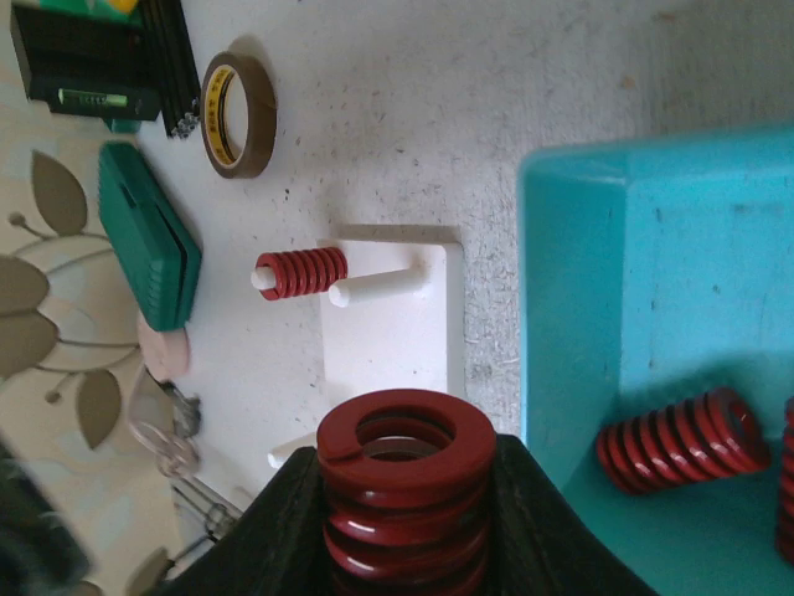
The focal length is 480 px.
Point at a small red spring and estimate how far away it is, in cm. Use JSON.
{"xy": [304, 272], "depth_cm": 29.7}
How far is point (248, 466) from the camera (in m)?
0.519
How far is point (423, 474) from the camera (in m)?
0.076
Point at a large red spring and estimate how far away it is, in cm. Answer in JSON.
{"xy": [390, 471], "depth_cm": 7.7}
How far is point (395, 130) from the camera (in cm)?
28.8
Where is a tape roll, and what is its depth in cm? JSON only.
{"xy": [230, 68], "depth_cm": 38.8}
